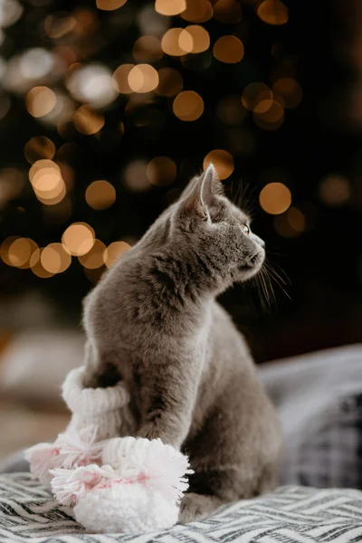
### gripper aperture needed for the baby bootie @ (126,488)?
7.0 cm

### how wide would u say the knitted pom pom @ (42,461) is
3.2 cm

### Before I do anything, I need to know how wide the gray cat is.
12.8 cm

